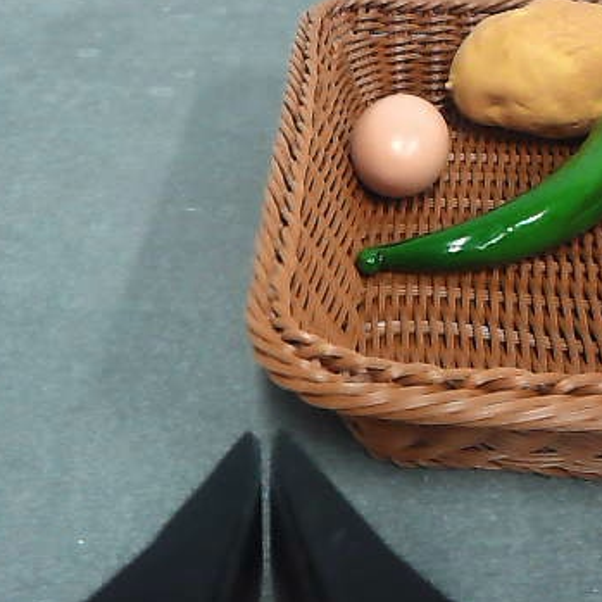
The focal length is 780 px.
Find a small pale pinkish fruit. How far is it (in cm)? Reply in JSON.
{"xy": [401, 144], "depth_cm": 32.7}
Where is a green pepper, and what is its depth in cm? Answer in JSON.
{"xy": [532, 213], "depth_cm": 30.5}
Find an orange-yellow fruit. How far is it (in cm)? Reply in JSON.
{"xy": [549, 64], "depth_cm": 35.3}
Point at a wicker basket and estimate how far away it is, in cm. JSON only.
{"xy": [513, 387], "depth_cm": 19.9}
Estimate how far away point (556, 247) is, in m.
0.32
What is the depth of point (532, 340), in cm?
28.4
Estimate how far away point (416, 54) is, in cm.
42.0
